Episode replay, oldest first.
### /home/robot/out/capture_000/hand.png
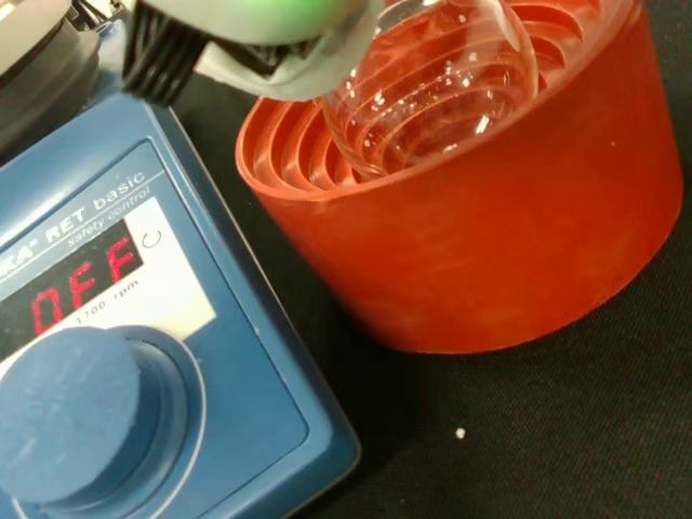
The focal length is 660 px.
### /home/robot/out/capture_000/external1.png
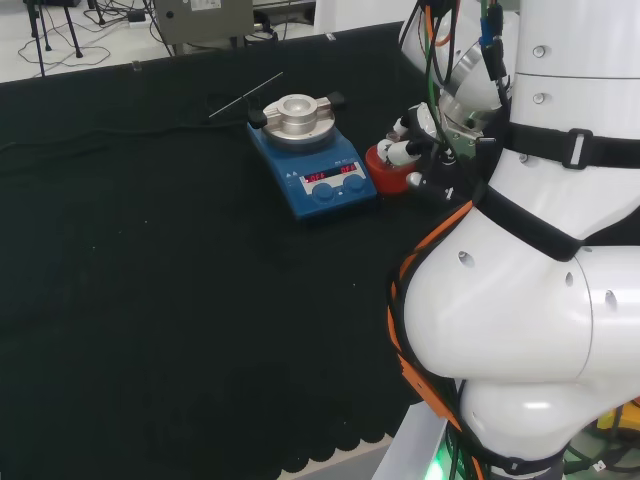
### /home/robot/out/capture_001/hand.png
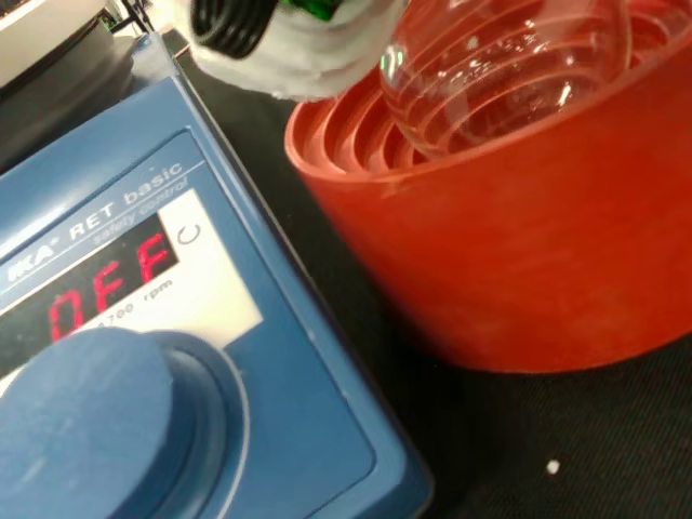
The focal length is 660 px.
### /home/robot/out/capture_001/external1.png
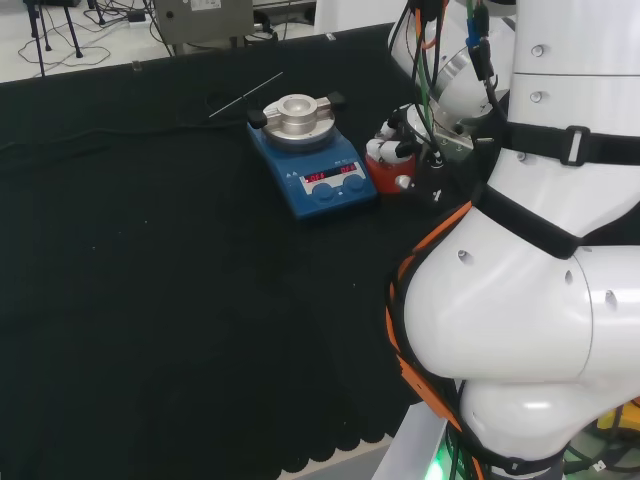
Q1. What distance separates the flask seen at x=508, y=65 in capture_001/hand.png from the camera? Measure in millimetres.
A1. About 128 mm.

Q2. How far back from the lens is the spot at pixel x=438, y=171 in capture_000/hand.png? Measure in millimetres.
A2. About 113 mm.

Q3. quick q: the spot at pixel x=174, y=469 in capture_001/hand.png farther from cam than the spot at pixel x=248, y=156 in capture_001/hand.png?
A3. No.

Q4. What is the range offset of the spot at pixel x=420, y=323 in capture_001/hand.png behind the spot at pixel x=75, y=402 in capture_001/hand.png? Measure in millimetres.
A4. About 37 mm.

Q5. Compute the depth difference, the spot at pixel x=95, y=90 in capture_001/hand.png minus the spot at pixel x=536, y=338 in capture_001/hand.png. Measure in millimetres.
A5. About 76 mm.

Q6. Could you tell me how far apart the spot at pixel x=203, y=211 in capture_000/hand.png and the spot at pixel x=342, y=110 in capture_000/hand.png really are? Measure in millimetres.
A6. About 39 mm.

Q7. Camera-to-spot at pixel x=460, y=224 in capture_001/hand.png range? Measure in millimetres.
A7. About 105 mm.

